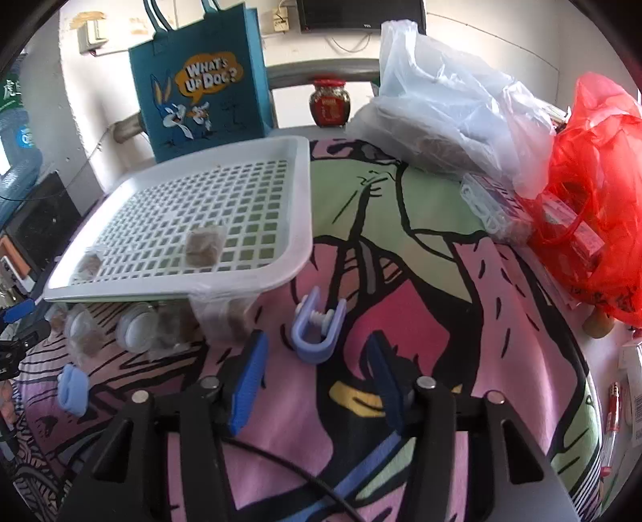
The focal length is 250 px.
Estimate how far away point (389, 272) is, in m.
0.17
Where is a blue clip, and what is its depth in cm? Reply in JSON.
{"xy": [331, 321], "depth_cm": 13.2}
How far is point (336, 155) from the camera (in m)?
0.31
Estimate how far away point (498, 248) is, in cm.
17.1
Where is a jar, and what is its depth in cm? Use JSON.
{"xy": [328, 100], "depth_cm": 38.8}
